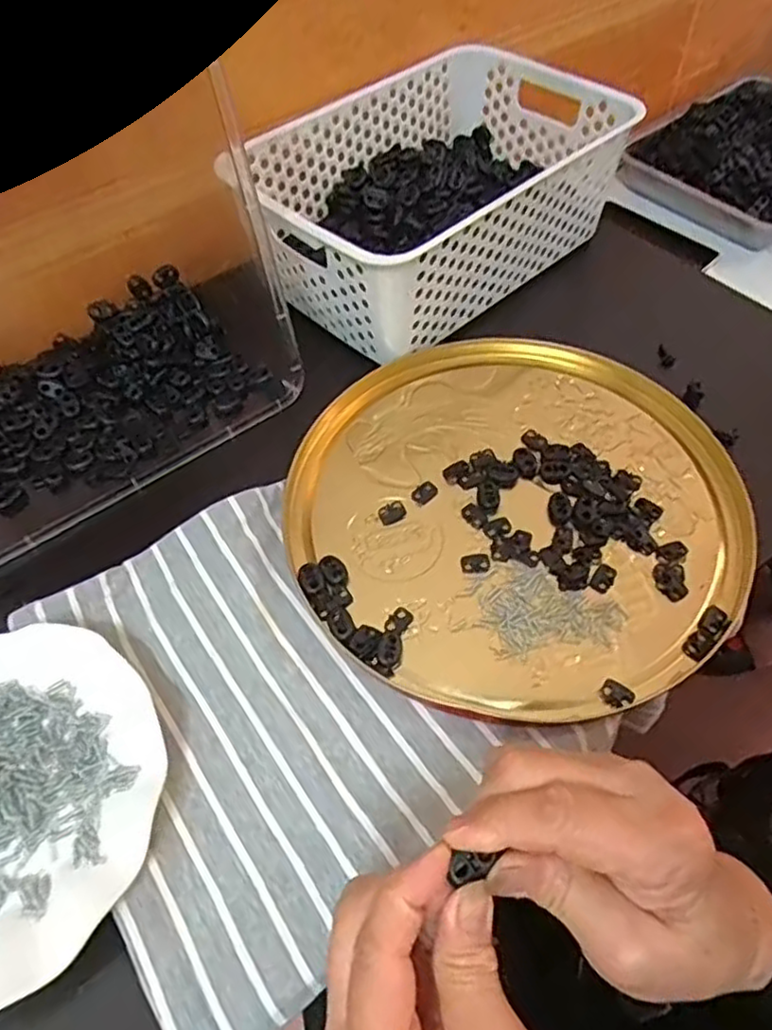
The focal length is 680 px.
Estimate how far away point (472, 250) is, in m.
0.526
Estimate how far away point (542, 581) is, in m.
0.448
